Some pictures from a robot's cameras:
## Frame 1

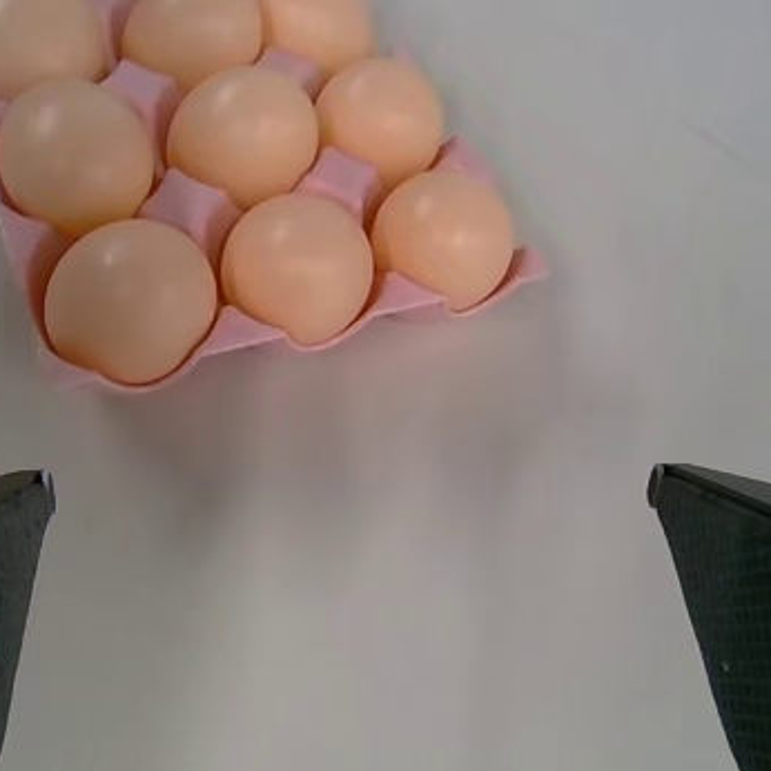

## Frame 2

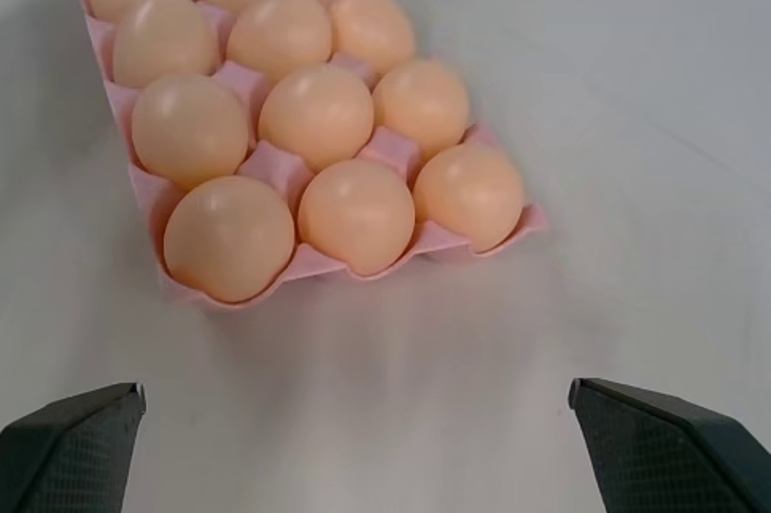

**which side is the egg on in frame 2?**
left

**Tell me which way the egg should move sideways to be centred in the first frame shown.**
right

